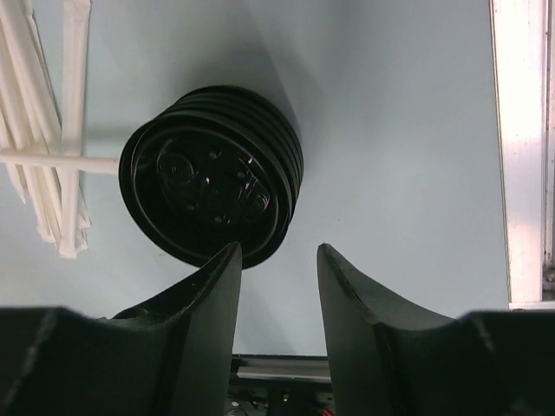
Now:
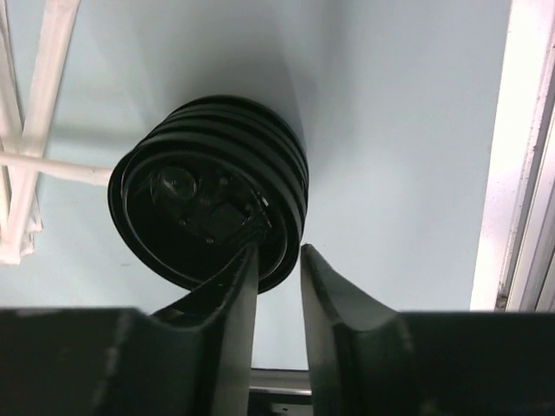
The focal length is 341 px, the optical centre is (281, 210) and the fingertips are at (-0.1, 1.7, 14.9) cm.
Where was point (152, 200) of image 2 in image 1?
[161, 189]
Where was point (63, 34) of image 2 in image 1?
[81, 45]
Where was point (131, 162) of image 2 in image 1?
[136, 147]
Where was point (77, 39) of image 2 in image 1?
[92, 47]
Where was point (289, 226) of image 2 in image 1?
[279, 194]
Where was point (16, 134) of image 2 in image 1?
[58, 139]
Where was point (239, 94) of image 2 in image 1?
[234, 82]
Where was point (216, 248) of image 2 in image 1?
[222, 228]
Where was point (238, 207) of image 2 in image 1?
[233, 177]
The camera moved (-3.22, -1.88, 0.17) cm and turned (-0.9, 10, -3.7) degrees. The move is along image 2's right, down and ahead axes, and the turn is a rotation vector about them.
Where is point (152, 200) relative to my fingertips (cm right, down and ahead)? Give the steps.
In image 1: (161, 189)
Lens distortion: small
Corrected for the turn = (161, 189) rotated by (0.9, -10, 3.7) degrees = (91, 171)
Shift in x = 91 - 152 = -61 px
Pixels from centre = 91 - 281 = -190 px
Depth = (focal length * move right - pixels from centre * move ahead) / shift = (341 * (-3.22) - (-190) * 0.17) / (-61) = (-1098.02 - (-32.3)) / (-61) = -1065.72 / (-61) = 17.5 cm
Right of the camera = (x - centre x) * depth / focal length = (152 - 281) * 17.5 / 341 = -6.6 cm
Down from the camera = (y - centre y) * depth / focal length = (200 - 210) * 17.5 / 341 = -0.5 cm
Offset = (right, down, depth) - fingertips = (-6.6, -0.5, 17.5) - (-0.1, 1.7, 14.9) = (-6.5, -2.2, 2.6) cm
Would the fingertips close on that exact spot? no
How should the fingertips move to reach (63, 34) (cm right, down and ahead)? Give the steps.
In image 1: (81, 45)
Lens distortion: small
Corrected for the turn = (81, 45) rotated by (0.9, -10, 3.7) degrees = (2, 0)
Shift in x = 2 - 63 = -61 px
Pixels from centre = 2 - 281 = -279 px
Depth = (focal length * move right - pixels from centre * move ahead) / shift = (341 * (-3.22) - (-279) * 0.17) / (-61) = (-1098.02 - (-47.43)) / (-61) = -1050.59 / (-61) = 17.2 cm
Right of the camera ~ -11.2 cm
Down from the camera ~ -9.0 cm
Offset = (right, down, depth) - fingertips = (-11.2, -9.0, 17.2) - (-0.1, 1.7, 14.9) = (-11.1, -10.7, 2.3) cm
Would the fingertips close on that exact spot? no
